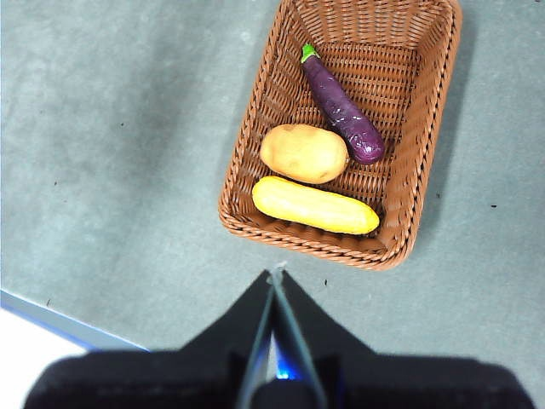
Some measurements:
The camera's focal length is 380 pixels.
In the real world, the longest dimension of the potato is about 4 inches.
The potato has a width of 2 inches.
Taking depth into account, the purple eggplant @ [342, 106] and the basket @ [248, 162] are 4 inches apart.
